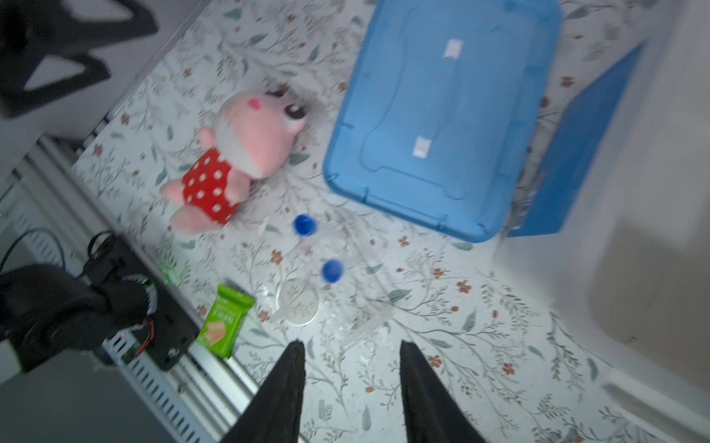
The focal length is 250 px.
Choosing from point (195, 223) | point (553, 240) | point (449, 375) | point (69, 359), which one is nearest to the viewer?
point (553, 240)

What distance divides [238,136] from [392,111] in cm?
20.3

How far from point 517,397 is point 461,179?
0.856 feet

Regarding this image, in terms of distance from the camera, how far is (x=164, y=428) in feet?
1.12

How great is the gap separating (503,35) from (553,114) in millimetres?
122

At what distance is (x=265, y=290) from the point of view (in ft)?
1.14

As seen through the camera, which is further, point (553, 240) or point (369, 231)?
point (369, 231)

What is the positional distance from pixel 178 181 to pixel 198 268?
0.12m

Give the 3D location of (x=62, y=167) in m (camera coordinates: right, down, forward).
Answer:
(-0.470, -0.074, 0.400)

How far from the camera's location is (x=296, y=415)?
84mm

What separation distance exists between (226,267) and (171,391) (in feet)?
0.58

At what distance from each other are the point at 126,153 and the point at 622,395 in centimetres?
62.1

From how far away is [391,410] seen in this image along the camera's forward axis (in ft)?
1.04

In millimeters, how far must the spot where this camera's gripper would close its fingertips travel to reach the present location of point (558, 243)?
197

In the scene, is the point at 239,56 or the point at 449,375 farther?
the point at 239,56

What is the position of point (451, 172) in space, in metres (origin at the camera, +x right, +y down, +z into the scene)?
(0.131, -0.054, 0.330)

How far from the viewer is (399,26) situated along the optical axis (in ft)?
1.18

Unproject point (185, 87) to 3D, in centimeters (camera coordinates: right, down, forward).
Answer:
(-26.5, -19.0, 39.1)

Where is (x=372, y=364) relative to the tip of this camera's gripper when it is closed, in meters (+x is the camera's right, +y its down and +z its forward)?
(0.026, 0.132, 0.229)

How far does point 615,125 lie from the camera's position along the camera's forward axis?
198 mm

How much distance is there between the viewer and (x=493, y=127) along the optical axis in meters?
0.33

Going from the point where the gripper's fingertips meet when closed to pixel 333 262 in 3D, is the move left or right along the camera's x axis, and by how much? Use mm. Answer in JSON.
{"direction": "left", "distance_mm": 26}

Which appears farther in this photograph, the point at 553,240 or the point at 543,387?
the point at 543,387

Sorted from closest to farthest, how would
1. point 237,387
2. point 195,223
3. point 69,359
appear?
point 195,223
point 237,387
point 69,359

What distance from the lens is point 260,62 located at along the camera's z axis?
1.254 feet

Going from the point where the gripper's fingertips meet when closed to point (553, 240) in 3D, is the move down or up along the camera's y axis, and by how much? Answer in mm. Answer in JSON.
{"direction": "up", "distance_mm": 31}

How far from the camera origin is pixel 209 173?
301 mm
